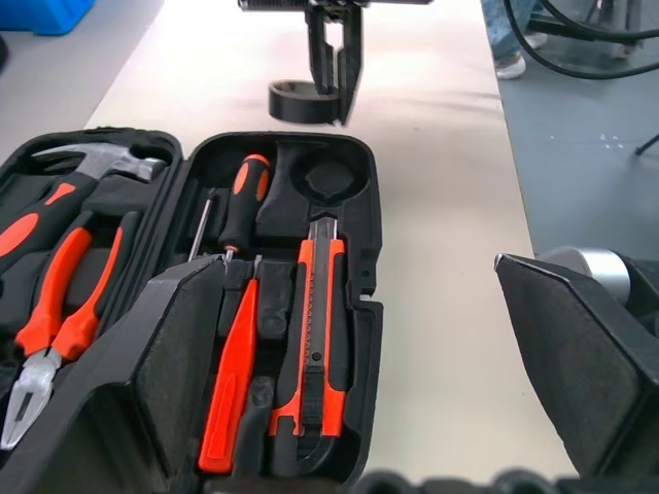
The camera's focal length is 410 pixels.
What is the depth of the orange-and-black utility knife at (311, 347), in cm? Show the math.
Real size ≈ 3.4 cm
Endpoints: (288, 344), (348, 353)
Apparent size = √((348 − 288)² + (353 − 344)²) = 61 px
Depth = focal length × real size / apparent size = 410 × 3.4 / 61 = 22.9 cm
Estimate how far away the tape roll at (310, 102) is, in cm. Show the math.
Real size ≈ 4.6 cm
Endpoints: (269, 102), (338, 102)
Apparent size = 338 − 269 = 69 px
Depth = focal length × real size / apparent size = 410 × 4.6 / 69 = 27.3 cm
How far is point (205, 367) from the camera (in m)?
0.086
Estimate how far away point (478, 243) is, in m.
0.283
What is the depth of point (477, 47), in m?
0.419
